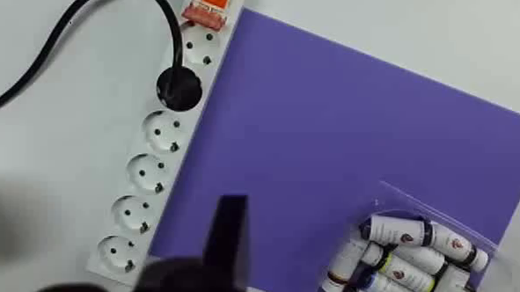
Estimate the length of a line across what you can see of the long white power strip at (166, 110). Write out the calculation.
True span ≈ 5.4 cm
Edges: (142, 101), (198, 122)
Span in the image = √((198 − 142)² + (122 − 101)²) = 60 px
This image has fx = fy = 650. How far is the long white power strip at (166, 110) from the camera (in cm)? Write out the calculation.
Depth = focal length × true span / span in the image = 650 × 5.4 / 60 = 58.5 cm
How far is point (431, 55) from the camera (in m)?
0.601
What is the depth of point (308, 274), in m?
0.649
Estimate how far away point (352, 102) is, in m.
0.606
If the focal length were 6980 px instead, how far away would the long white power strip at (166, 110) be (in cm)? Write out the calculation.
Depth = focal length × true span / span in the image = 6980 × 5.4 / 60 = 628.2 cm
